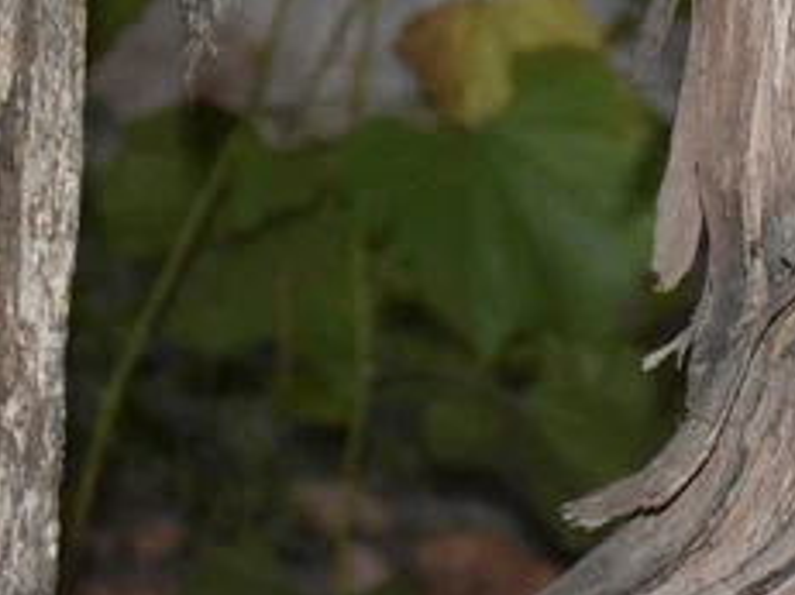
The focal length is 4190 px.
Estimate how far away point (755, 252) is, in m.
0.979
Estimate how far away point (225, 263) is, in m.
1.411
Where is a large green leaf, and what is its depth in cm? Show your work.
Location: (511, 208)
Endpoints: (383, 235), (631, 180)
Span in the image = √((631 − 383)² + (235 − 180)²) = 254 px
Actual span ≈ 7.9 cm
Distance = focal length × actual span / span in the image = 4190 × 7.9 / 254 = 130.3 cm
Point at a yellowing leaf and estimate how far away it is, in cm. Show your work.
Location: (493, 42)
Endpoints: (418, 73), (583, 5)
Span in the image = √((583 − 418)² + (73 − 5)²) = 178 px
Actual span ≈ 6.3 cm
Distance = focal length × actual span / span in the image = 4190 × 6.3 / 178 = 148.3 cm
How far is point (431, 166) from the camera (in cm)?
129.5
